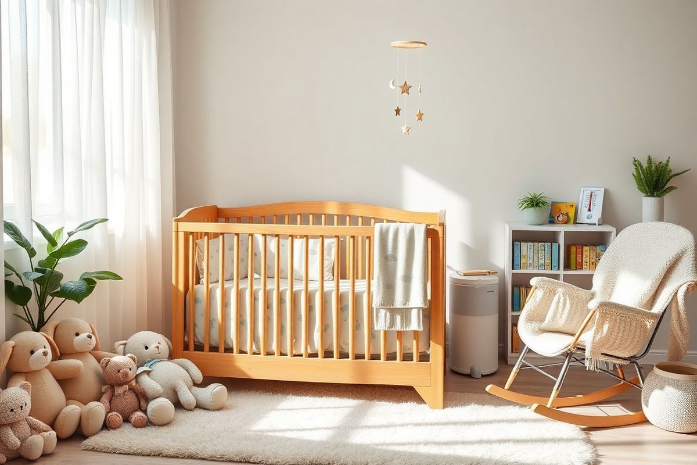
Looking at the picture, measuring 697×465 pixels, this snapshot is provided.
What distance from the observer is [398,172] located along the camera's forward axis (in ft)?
12.0

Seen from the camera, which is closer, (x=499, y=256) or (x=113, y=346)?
(x=113, y=346)

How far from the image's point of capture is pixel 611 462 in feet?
7.36

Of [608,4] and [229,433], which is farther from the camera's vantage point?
[608,4]

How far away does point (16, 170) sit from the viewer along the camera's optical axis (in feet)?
7.97

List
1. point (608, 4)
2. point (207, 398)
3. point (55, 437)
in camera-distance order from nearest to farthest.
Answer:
point (55, 437) < point (207, 398) < point (608, 4)

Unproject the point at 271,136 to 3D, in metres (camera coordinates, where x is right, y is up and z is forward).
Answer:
(-0.46, 0.57, 3.74)

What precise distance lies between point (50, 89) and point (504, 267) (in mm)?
2496

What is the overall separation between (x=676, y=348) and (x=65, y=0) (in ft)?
9.85

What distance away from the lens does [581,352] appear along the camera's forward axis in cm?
265

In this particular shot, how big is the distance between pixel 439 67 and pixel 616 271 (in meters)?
1.48

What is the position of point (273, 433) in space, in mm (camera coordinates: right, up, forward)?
(-298, -796, 2479)

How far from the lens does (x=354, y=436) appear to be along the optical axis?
2.46 meters

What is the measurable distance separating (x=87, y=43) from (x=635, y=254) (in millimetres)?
2704

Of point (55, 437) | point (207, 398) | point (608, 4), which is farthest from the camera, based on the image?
point (608, 4)

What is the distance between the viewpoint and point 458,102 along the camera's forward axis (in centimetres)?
358

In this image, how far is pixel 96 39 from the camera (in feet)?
9.58

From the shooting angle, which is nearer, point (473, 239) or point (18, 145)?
point (18, 145)

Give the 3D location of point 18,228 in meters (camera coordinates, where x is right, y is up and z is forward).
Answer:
(-1.28, 0.01, 2.43)

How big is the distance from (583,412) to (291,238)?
4.90 ft

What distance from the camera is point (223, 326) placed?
2.95 metres

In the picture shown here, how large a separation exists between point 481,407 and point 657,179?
5.20 feet

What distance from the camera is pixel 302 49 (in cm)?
369
